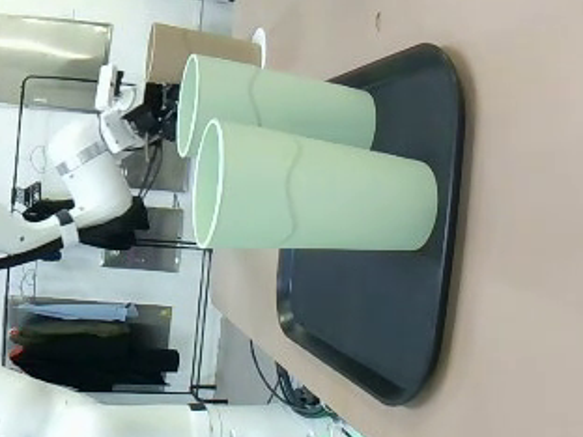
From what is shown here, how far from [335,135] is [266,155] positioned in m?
0.15

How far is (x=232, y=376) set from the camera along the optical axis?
3.85m

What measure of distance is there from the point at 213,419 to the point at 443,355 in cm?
58.5

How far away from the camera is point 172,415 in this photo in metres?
0.93

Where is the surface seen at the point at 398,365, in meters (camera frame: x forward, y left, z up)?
(0.494, -0.082, -0.108)

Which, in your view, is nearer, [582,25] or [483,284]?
[582,25]

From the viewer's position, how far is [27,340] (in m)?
3.72

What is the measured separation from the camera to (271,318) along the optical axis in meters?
0.82

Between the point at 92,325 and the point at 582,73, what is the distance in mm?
3833

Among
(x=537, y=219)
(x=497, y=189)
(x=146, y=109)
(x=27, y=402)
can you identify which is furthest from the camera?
(x=146, y=109)

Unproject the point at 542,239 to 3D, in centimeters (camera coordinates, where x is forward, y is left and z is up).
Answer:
(35.9, -13.9, -1.0)

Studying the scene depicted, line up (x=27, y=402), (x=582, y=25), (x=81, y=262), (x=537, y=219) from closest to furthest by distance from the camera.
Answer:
(x=582, y=25), (x=537, y=219), (x=27, y=402), (x=81, y=262)

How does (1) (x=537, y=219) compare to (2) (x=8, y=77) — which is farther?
(2) (x=8, y=77)

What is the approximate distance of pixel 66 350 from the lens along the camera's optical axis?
3788mm

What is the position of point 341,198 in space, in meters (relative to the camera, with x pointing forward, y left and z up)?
(0.442, -0.033, 0.013)

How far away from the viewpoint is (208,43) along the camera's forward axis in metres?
0.93

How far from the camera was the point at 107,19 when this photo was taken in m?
4.27

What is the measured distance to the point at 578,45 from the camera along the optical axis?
1.114 feet

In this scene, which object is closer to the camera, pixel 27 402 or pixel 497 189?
pixel 497 189

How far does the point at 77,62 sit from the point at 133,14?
0.51 m

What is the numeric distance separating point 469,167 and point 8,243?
2.479 ft

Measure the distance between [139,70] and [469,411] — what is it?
164.71 inches

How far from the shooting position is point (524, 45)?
38.6cm
